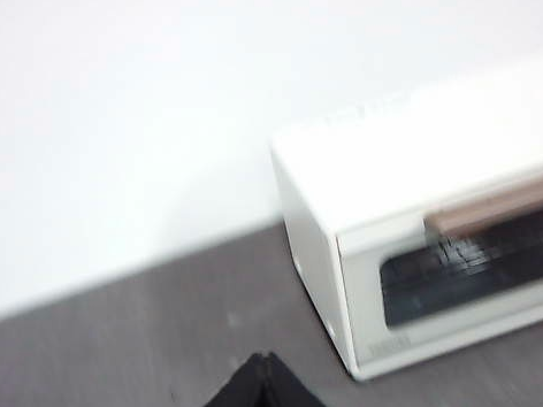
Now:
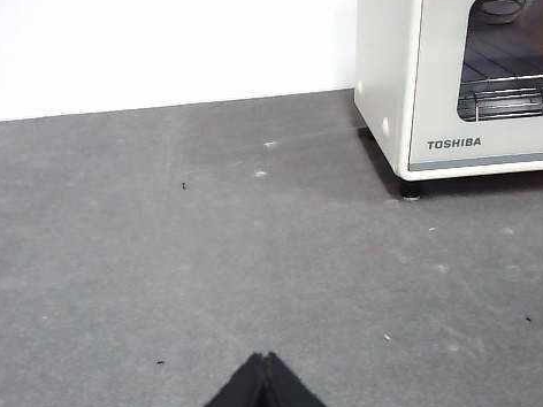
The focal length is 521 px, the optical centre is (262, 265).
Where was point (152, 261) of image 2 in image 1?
out of view
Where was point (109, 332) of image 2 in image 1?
out of view
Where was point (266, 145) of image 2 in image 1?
[230, 323]
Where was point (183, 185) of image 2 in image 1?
[172, 393]
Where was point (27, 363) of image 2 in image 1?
out of view
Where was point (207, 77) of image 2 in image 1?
[158, 245]
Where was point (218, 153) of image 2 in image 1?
[190, 340]
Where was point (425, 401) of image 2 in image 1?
out of view
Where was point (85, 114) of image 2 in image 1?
[54, 301]
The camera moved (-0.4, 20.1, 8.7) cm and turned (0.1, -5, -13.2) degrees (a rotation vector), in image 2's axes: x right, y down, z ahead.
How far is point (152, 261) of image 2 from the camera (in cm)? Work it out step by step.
Same point in image 1: out of view, so can't triangulate
Depth: about 39.4 cm
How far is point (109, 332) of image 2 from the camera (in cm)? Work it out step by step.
Same point in image 1: out of view, so can't triangulate
Depth: about 32.9 cm
